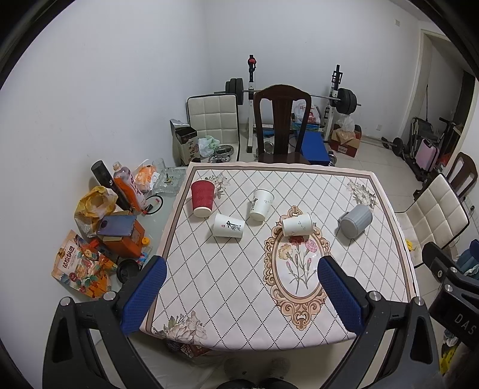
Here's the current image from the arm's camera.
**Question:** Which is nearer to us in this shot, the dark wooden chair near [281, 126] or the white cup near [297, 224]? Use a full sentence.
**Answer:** Measured from the camera, the closer of the dark wooden chair near [281, 126] and the white cup near [297, 224] is the white cup.

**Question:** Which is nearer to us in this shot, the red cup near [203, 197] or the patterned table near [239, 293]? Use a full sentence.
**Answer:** Measured from the camera, the closer of the red cup near [203, 197] and the patterned table near [239, 293] is the patterned table.

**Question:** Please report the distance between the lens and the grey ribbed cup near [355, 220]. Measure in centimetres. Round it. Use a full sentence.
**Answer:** The distance from the camera to the grey ribbed cup near [355, 220] is 49 centimetres.

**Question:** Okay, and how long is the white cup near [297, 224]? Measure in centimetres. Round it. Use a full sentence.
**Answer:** From one end to the other, the white cup near [297, 224] is roughly 10 centimetres.

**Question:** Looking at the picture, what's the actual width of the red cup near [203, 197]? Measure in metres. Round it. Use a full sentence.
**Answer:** The true width of the red cup near [203, 197] is 0.08 metres.

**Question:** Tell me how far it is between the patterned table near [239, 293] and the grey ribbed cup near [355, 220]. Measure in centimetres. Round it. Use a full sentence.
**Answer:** Measured in 3D, the distance from the patterned table near [239, 293] to the grey ribbed cup near [355, 220] is 41 centimetres.

